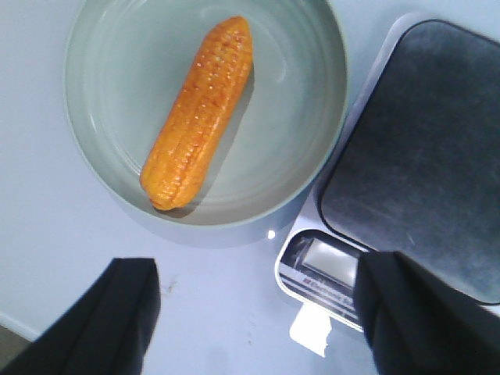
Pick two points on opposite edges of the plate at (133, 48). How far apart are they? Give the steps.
Actual span: about 19.1 cm
Edges: (68, 112), (344, 112)
Apparent span = 344 - 68 = 276 px
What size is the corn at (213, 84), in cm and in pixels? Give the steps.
Actual span: about 13.8 cm
Edges: (158, 209), (244, 18)
Apparent span = sqrt((244 - 158)^2 + (209 - 18)^2) = 209 px
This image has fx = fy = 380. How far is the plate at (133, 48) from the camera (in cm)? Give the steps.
Distance = focal length * actual span / apparent span = 380 * 19.1 / 276 = 26.3 cm
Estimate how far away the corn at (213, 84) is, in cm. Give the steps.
Distance = focal length * actual span / apparent span = 380 * 13.8 / 209 = 25.1 cm
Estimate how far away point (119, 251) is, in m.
0.309
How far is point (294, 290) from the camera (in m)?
0.268
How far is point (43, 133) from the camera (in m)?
0.310
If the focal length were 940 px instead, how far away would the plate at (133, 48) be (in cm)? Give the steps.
Distance = focal length * actual span / apparent span = 940 * 19.1 / 276 = 65.1 cm
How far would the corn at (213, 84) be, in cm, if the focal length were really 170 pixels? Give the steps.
Distance = focal length * actual span / apparent span = 170 * 13.8 / 209 = 11.2 cm
